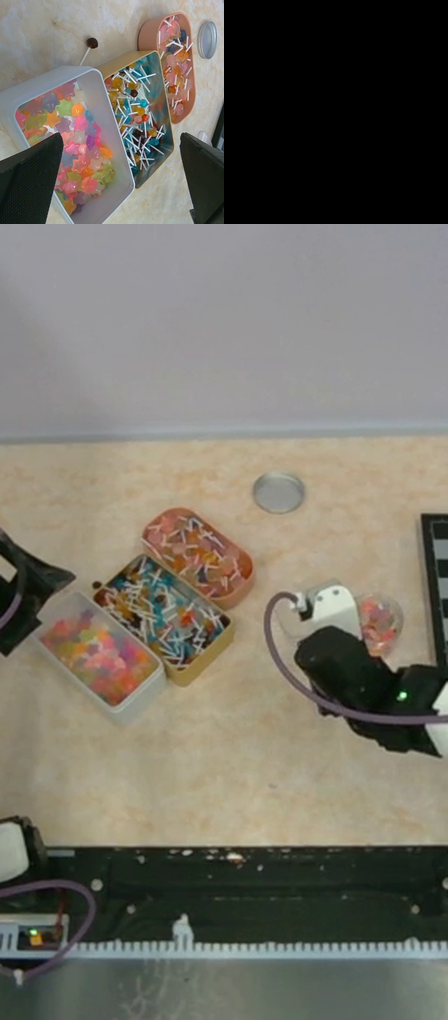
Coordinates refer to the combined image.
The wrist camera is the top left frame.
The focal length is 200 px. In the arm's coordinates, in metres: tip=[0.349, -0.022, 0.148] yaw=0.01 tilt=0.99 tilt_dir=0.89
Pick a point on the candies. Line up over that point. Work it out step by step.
Candies: pixel (70, 145)
Going straight down, the gripper lands at: (50, 115)
Gap right in the picture ≈ 0.028 m
Gap up in the picture ≈ -0.043 m
Picture right, in the arm's axes = (cos(yaw), sin(yaw)) = (cos(0.01), sin(0.01)) = (1.000, 0.010)
Picture up, in the arm's axes = (-sin(yaw), cos(yaw)) = (-0.010, 1.000)
Move = gap right · picture right + gap up · picture up = 0.028 · (1.000, 0.010) + (-0.043) · (-0.010, 1.000) = (0.028, -0.043) m
Goal = tip + move = (0.349, -0.022) + (0.028, -0.043) = (0.377, -0.065) m
Length of the move = √(0.028² + (-0.043)²) = 0.051 m
Lined up already (within 0.02 m)? 0.051 ≥ 0.02, so no
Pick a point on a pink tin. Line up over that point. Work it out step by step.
Pink tin: pixel (149, 32)
Going straight down, the gripper lands at: (50, 115)
Gap right in the picture ≈ 0.152 m
Gap up in the picture ≈ 0.111 m
Picture right, in the arm's axes = (cos(yaw), sin(yaw)) = (cos(0.01), sin(0.01)) = (1.000, 0.010)
Picture up, in the arm's axes = (-sin(yaw), cos(yaw)) = (-0.010, 1.000)
Move = gap right · picture right + gap up · picture up = 0.152 · (1.000, 0.010) + 0.111 · (-0.010, 1.000) = (0.151, 0.113) m
Goal = tip + move = (0.349, -0.022) + (0.151, 0.113) = (0.500, 0.091) m
Length of the move = √(0.151² + 0.113²) = 0.189 m
Lined up already (within 0.02 m)? 0.189 ≥ 0.02, so no
